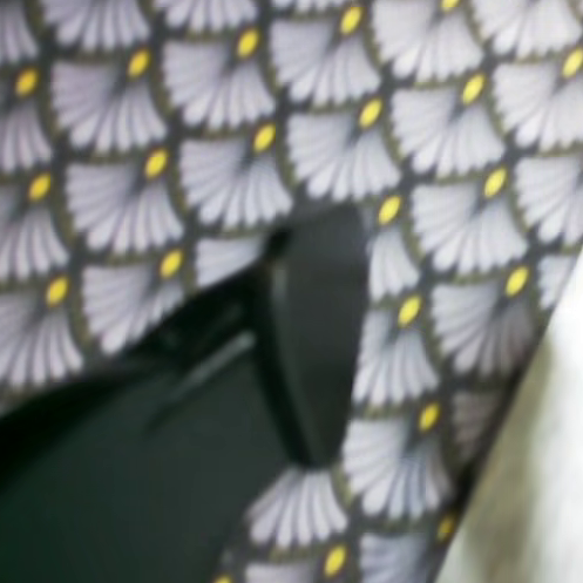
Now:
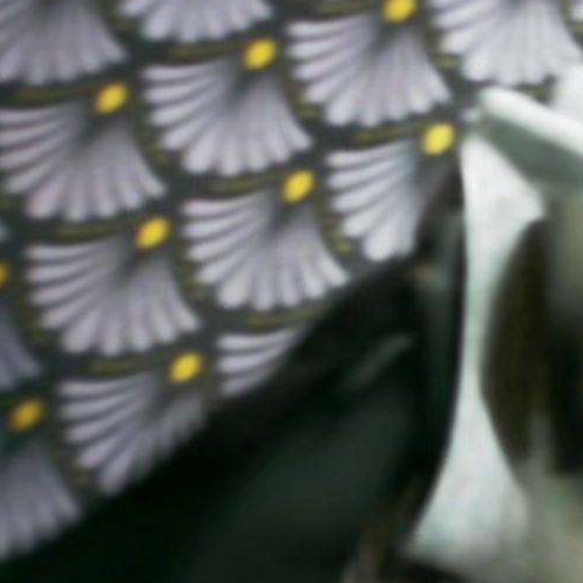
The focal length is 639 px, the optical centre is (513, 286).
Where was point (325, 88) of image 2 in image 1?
out of view
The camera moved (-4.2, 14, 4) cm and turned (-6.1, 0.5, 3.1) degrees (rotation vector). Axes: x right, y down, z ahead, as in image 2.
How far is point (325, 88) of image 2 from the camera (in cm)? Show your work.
Match in image 1: out of view, so can't triangulate
Depth by eye ≈ 12.0 cm
